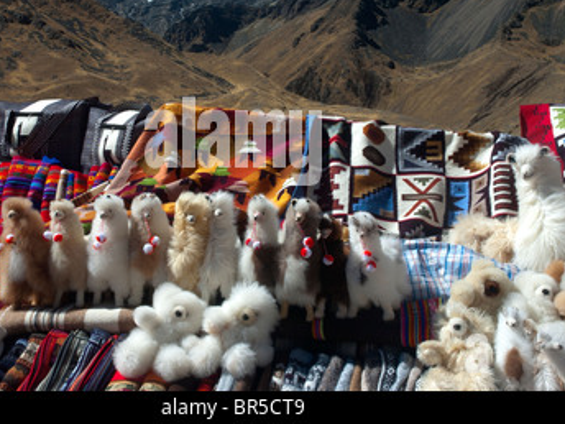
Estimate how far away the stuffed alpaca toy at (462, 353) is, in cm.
181.3
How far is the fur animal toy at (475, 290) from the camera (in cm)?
191.6
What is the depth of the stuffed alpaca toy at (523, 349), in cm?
168.8
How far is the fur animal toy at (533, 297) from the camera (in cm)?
189.8
